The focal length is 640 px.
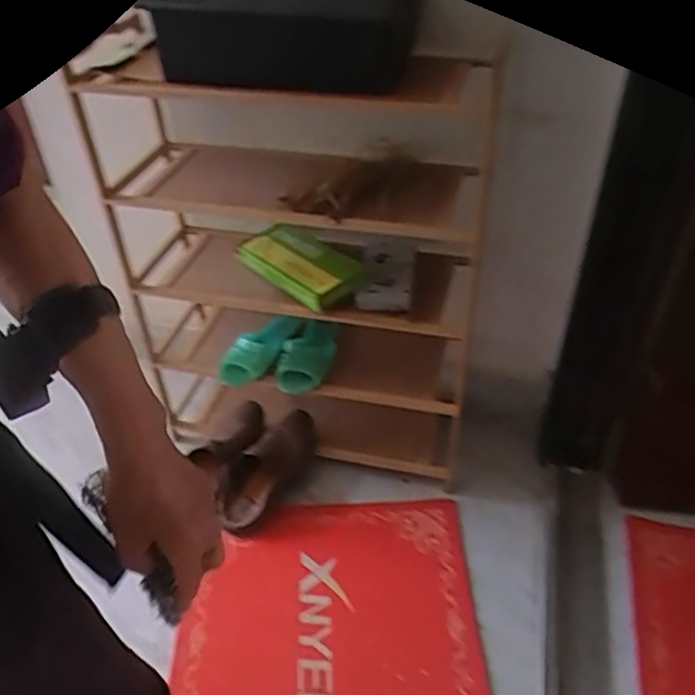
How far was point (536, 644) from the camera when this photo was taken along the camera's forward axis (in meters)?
1.099

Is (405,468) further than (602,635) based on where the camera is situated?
Yes

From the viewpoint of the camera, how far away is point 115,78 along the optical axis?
947 mm

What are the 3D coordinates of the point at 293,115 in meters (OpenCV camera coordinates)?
(-0.096, -0.418, 1.156)

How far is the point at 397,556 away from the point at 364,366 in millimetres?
375

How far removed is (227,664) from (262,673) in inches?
2.47

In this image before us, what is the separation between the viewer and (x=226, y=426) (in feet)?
4.707

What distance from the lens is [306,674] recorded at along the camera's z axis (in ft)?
3.514

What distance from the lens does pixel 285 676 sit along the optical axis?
1.074 meters

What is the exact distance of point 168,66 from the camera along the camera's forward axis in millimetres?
923

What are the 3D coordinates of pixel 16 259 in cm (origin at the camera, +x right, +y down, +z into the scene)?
(-21.3, -5.6, 41.4)

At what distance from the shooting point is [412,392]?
125.4 cm

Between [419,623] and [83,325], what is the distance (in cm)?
90.8

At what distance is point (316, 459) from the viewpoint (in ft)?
4.493

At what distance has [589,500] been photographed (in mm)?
1271

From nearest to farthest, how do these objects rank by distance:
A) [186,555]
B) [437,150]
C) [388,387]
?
[186,555]
[437,150]
[388,387]

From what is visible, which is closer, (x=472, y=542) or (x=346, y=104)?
(x=346, y=104)

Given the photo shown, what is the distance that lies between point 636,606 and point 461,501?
36.4cm

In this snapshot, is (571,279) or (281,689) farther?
(571,279)

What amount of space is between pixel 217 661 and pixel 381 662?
27.8cm

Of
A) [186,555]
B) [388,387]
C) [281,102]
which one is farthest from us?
[388,387]

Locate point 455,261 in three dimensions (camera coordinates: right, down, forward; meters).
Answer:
(0.193, -0.154, 1.154)

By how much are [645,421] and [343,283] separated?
61.6cm
